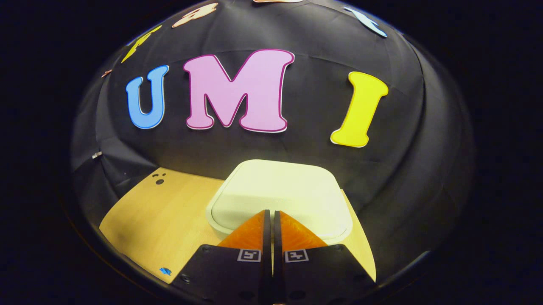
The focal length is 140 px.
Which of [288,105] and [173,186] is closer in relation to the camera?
[288,105]

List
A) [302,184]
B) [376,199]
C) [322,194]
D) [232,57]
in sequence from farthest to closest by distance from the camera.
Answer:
1. [376,199]
2. [232,57]
3. [302,184]
4. [322,194]

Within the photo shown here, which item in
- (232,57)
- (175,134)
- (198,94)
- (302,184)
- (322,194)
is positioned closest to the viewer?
(322,194)

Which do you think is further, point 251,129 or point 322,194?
point 251,129

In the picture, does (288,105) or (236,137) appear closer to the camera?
(288,105)

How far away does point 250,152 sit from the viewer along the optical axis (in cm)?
47.5

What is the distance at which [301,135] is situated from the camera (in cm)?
41.9

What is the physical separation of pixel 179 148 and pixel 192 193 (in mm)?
238

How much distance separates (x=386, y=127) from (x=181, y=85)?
74.0cm

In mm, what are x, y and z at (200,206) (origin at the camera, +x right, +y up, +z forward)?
(-291, -233, 462)

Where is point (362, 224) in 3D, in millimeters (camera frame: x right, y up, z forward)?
(541, -462, 574)

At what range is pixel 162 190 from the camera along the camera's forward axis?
1.609 ft

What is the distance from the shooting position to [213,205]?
0.17 metres

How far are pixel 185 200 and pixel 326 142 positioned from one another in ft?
2.06

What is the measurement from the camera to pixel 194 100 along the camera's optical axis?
34.9 cm

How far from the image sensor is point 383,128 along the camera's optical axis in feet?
1.18

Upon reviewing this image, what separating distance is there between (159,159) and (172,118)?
34.2cm

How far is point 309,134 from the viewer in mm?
415

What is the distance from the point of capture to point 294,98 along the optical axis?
1.136 ft

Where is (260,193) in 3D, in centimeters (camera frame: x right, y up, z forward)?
(-1.9, -6.7, 20.5)

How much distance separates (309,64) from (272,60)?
10.1 cm

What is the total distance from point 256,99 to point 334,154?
0.34m

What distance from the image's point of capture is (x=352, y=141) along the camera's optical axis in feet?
1.35
